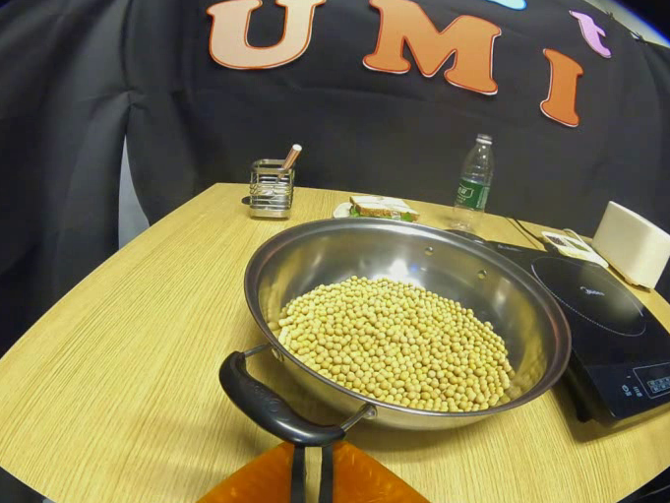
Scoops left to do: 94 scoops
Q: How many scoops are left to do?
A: There are 94 scoops left to do.
Q: Tell me the distance between the spot at pixel (512, 190) and the spot near (122, 371). Answer in mm.
A: 932 mm
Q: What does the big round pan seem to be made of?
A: Shiny metal, likely stainless steel
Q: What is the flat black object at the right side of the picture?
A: An electric cooktop
Q: Tell me how far it is between the spot at pixel (214, 410) and the spot at pixel (160, 415). Answer in mm.
A: 42 mm
Q: Range to the spot at pixel (160, 415)? Answer in mm.
A: 171 mm
Q: is the spot near (122, 371) behind the spot at pixel (506, 159) depth-wise
Write 1 for yes and 0 for no.
A: 0
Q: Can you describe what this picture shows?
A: A metal pan full of pale yellow beans sits on a wooden table, with a black cooktop, a plastic bottle, a sandwich and a wire holder nearby, in front of a dark cloth with colorful letters.
